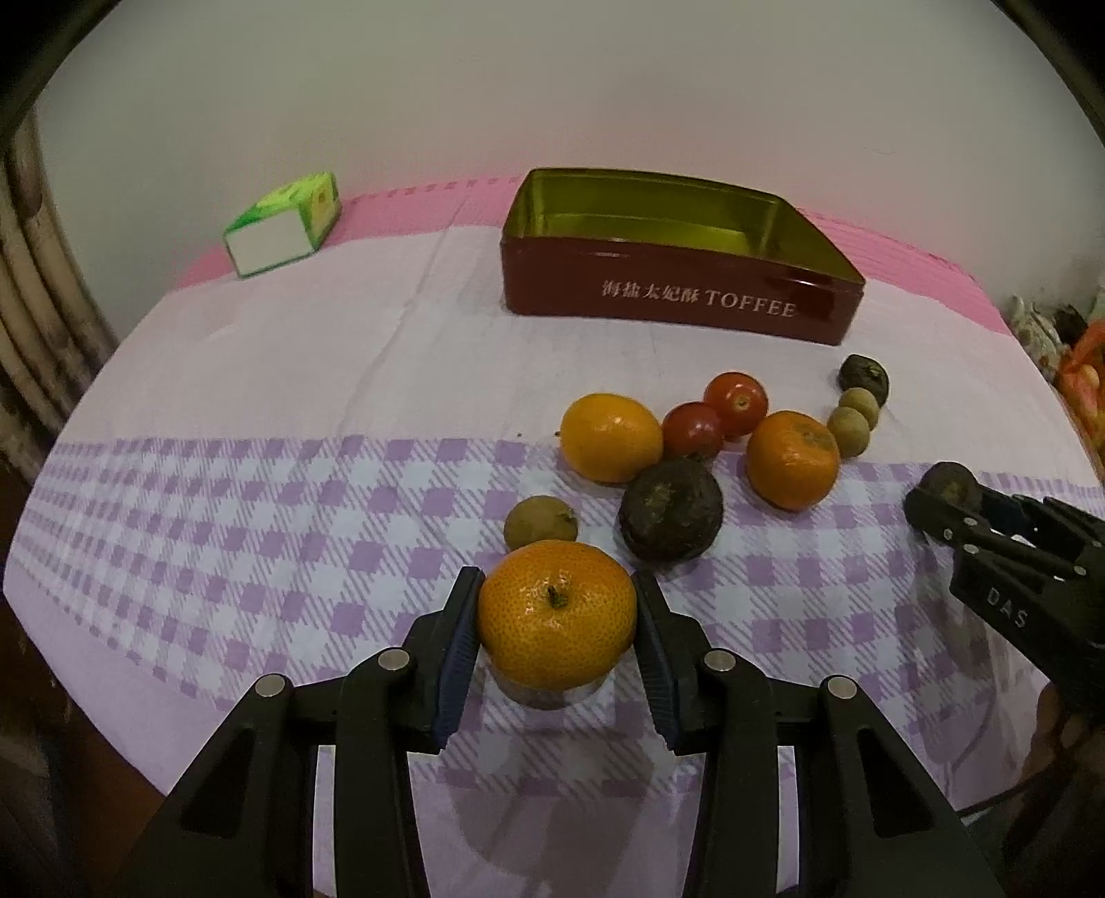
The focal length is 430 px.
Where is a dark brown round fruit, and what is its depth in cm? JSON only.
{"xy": [669, 516], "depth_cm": 13.6}
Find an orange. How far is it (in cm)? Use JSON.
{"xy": [558, 606], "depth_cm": 9.1}
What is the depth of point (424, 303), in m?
0.255
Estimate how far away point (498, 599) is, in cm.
9.5
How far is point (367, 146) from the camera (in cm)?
37.5
